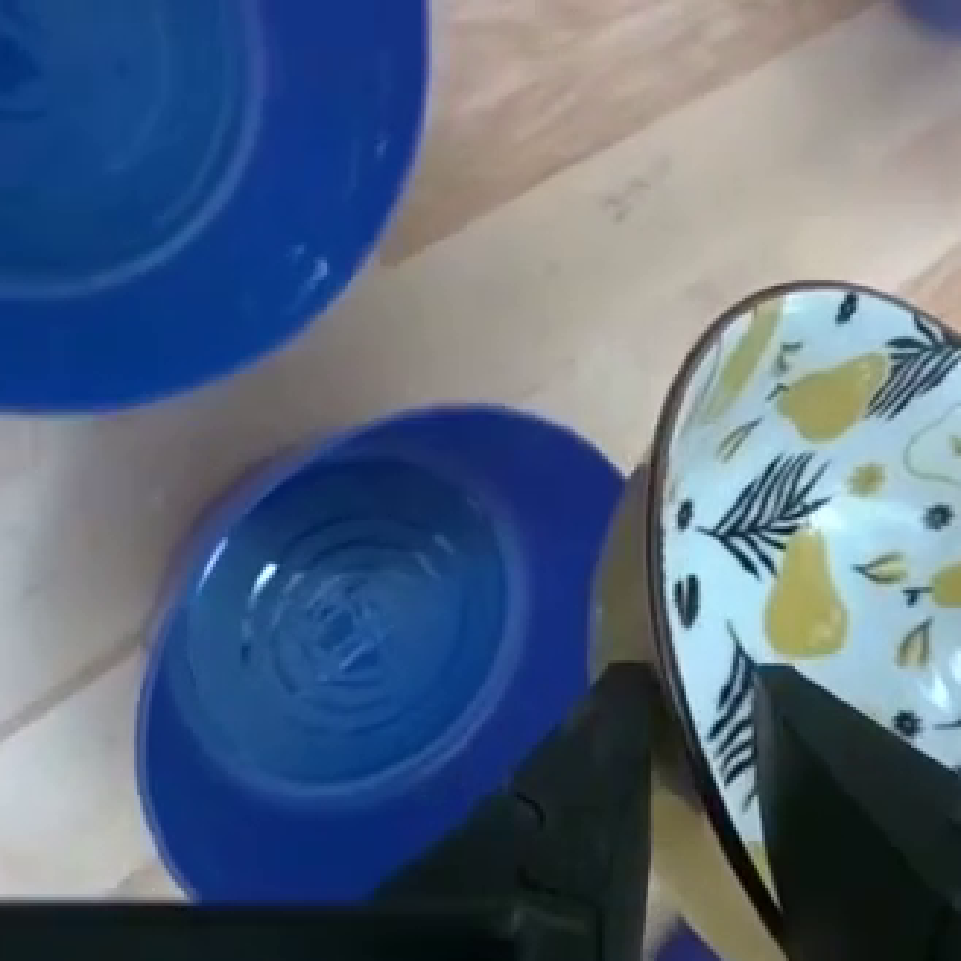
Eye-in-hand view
In the camera view, which way is the blue bowl near (33, 203) from the top patterned bowl near (883, 544): left or right? Answer in JSON.
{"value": "left"}

Image-space vertical direction of the top patterned bowl near (883, 544) relative to the blue bowl near (33, 203): up or down? Answer in JSON.
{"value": "down"}

Would a 0.1 m advance of the gripper push its fingertips past the spot where they're even with the top patterned bowl near (883, 544)? Answer in JSON.
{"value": true}

